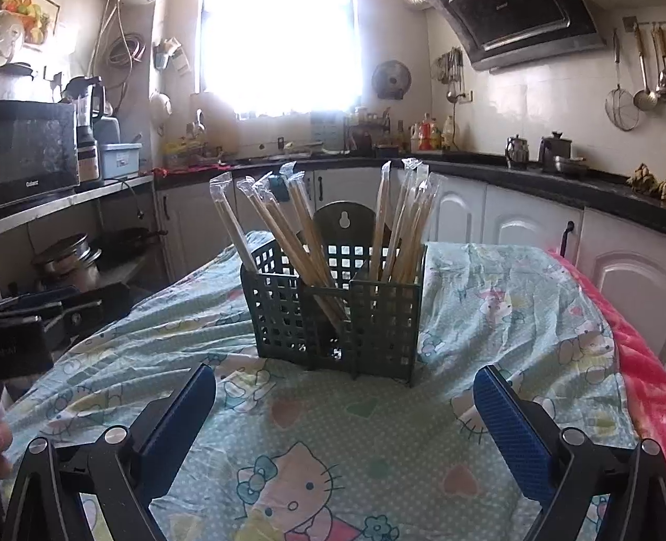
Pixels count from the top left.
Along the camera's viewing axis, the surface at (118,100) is one hundred thirty-four centimetres out.
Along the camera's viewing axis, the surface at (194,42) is one hundred sixty-four centimetres out.
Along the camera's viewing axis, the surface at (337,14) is one hundred eighty-one centimetres out.
